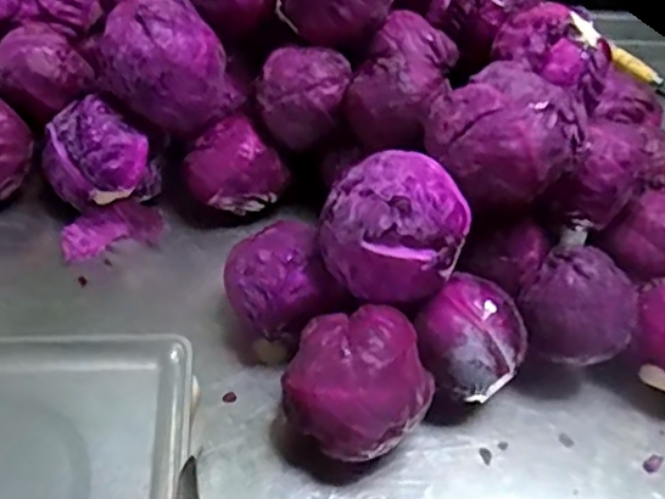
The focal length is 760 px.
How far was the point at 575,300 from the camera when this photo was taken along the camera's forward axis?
1.970 ft

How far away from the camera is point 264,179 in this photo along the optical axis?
0.755 metres

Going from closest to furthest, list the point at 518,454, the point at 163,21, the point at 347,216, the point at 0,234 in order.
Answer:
the point at 347,216 → the point at 518,454 → the point at 163,21 → the point at 0,234

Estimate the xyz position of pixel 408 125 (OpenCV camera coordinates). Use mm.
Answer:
(68, -111, 685)

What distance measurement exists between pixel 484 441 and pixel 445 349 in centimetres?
9.7

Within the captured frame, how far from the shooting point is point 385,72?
67.3 cm

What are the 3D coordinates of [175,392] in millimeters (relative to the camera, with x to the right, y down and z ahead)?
(-106, 97, 506)

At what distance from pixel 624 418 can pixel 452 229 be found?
241 mm

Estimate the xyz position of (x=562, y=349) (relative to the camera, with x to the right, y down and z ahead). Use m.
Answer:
(0.185, 0.081, 0.615)

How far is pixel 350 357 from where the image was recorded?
1.781 ft

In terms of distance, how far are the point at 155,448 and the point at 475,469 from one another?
0.873 feet

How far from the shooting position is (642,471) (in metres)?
0.613

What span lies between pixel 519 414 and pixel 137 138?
43.9 cm

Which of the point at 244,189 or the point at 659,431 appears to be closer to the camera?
the point at 659,431

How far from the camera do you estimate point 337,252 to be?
580mm

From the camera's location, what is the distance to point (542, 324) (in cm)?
62.0

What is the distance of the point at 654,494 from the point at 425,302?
23.3 centimetres

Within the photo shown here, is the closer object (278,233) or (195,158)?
(278,233)

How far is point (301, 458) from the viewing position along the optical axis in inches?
23.56

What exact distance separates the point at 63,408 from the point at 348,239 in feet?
0.757

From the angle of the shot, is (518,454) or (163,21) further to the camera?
(163,21)

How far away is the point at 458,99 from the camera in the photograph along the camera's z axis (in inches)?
23.86

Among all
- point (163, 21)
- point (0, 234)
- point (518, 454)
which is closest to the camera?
point (518, 454)
